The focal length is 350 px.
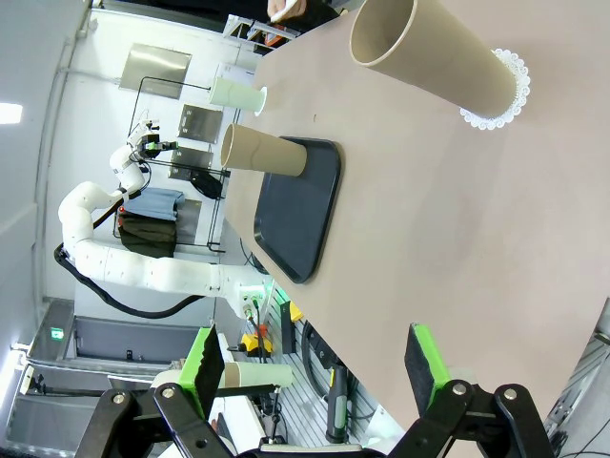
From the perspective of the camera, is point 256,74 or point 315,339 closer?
point 315,339

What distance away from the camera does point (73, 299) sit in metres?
3.828

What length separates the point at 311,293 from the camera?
0.602m

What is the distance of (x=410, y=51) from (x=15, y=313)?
172.05 inches

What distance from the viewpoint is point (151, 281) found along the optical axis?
0.993 meters

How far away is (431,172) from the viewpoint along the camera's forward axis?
1.263 ft

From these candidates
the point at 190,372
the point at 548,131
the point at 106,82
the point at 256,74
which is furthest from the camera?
the point at 106,82

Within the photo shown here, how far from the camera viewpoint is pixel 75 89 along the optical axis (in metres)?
3.200

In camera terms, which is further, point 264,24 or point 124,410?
point 264,24

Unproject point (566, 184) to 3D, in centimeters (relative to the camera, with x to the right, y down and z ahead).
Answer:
(22.3, -4.7, 23.5)

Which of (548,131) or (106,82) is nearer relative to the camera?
(548,131)

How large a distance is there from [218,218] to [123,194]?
132.08 inches

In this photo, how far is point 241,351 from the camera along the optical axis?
1.077 m

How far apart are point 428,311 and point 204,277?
0.836 meters

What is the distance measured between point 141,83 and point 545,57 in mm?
4358

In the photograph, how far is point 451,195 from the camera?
1.167 feet

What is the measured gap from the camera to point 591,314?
203mm

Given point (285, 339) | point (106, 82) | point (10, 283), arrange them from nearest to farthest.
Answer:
point (285, 339) < point (10, 283) < point (106, 82)

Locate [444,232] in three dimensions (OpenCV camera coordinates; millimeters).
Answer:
(151, -8, 360)

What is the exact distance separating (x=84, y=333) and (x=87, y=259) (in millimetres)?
4406

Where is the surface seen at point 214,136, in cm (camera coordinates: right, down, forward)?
(-117.7, -130.2, 416.3)

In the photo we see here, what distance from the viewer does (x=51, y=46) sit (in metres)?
2.478

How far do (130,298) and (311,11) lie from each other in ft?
13.009
